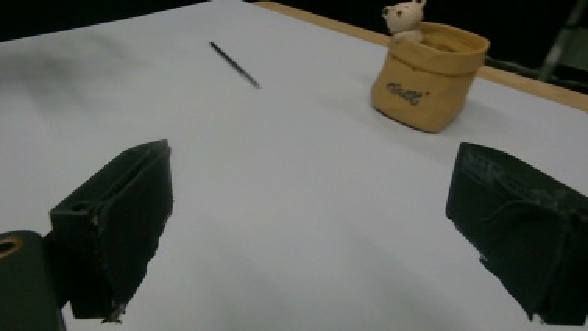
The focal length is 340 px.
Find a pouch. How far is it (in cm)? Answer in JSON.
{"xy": [426, 77], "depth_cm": 28.0}
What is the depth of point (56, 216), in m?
0.061
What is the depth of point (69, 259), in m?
0.063
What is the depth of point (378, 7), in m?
1.558
